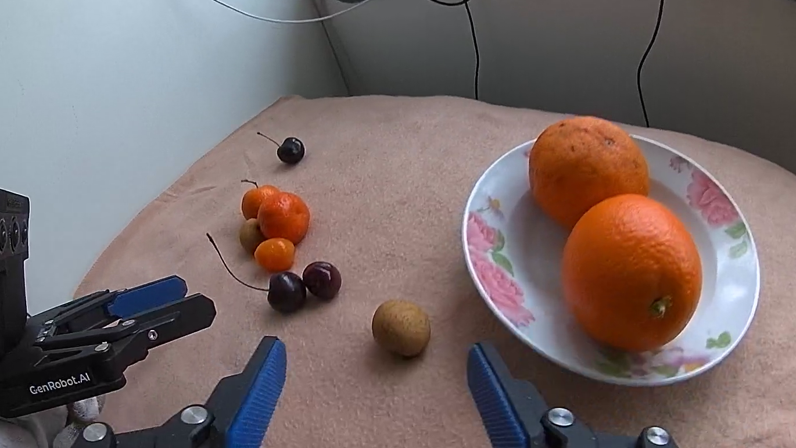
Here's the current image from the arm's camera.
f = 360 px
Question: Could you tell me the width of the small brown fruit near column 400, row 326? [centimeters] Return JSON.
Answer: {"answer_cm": 2.9}

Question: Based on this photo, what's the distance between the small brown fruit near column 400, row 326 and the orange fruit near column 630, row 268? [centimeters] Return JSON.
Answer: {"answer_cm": 10.4}

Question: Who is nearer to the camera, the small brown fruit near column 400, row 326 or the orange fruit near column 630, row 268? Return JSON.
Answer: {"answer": "orange fruit"}

